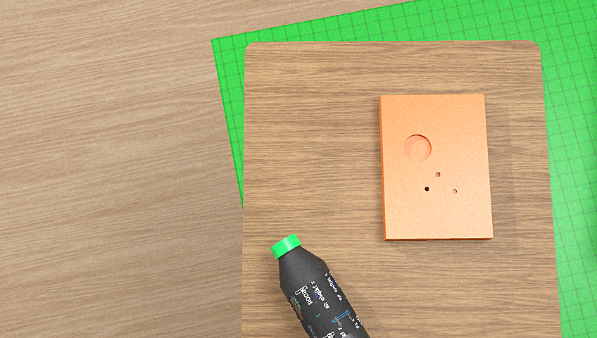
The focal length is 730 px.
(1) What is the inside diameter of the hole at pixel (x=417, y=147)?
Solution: Approx. 3.0 cm.
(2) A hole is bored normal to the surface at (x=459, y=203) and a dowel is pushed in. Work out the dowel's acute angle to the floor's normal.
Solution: Approx. 0°.
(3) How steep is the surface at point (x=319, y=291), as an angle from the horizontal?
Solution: Approx. 12°.
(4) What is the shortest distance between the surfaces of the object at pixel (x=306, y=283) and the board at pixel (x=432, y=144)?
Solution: Approx. 6.7 cm.
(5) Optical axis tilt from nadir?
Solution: Approx. 11°.
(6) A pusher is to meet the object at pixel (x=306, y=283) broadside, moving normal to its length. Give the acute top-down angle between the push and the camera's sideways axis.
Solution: Approx. 30°.
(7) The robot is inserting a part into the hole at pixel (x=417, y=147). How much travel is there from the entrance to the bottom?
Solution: Approx. 0.6 cm.
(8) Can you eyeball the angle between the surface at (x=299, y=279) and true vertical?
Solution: Approx. 77°.
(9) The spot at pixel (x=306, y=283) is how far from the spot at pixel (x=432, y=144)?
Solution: Approx. 20.2 cm.
